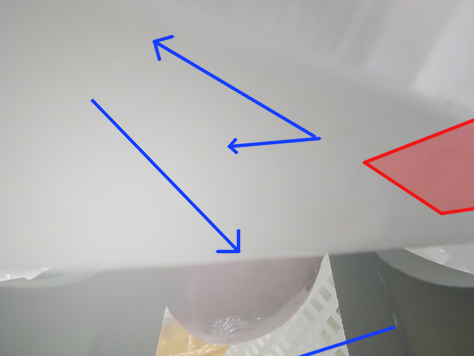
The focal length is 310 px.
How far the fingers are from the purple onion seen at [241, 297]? 6 centimetres
